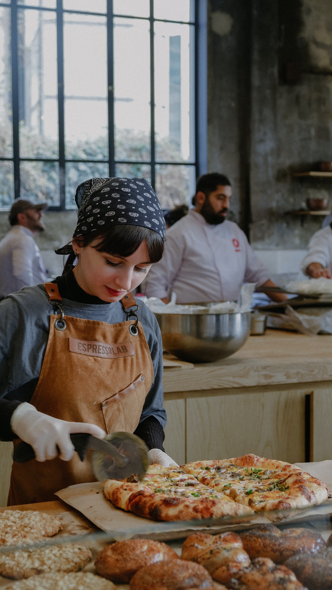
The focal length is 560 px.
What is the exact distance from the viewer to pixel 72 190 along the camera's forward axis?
22.5 feet

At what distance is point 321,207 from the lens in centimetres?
679

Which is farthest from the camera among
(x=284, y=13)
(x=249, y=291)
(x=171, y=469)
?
(x=284, y=13)

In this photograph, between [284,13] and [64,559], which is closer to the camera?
[64,559]

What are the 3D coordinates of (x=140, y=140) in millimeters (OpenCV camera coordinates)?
(-321, -1927, 6977)

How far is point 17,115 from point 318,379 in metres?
5.33

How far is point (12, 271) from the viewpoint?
480 cm

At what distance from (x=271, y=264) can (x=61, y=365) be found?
5829mm

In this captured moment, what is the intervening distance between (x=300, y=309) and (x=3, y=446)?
5.96 ft

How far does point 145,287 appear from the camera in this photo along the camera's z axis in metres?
1.37

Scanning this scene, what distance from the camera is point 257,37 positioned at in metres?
6.73

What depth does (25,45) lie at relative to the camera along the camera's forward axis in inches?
256

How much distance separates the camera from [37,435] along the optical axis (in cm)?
109

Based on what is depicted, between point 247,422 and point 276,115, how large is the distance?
5396 millimetres

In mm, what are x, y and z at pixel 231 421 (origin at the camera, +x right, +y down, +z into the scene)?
(268, 513, 2270)

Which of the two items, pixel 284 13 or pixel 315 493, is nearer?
pixel 315 493

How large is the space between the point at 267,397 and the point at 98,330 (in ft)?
3.82

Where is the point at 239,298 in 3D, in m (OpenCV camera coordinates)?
(0.37, 0.02, 2.83)

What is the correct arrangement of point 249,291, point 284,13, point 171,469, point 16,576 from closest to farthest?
point 16,576
point 171,469
point 249,291
point 284,13

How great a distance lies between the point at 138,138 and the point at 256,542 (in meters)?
6.66

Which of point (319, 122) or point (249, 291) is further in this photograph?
point (319, 122)

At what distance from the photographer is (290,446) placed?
236cm

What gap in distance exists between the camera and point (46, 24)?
6.56 m
